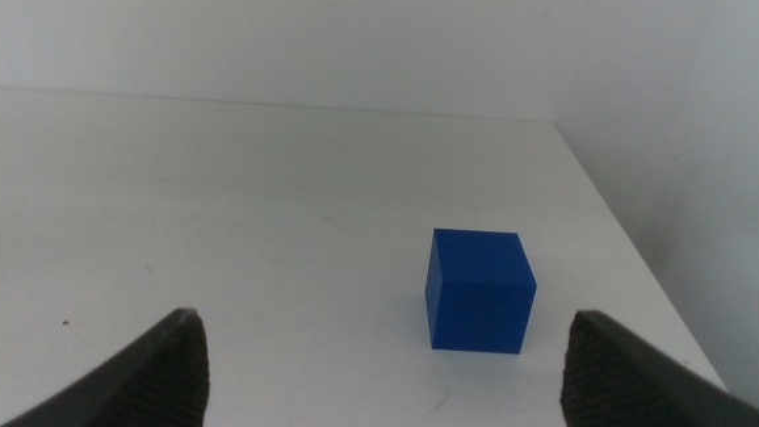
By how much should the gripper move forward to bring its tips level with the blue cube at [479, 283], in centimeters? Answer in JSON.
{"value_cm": 17.9}
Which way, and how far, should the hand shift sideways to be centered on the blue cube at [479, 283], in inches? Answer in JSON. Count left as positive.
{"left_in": -2.2}
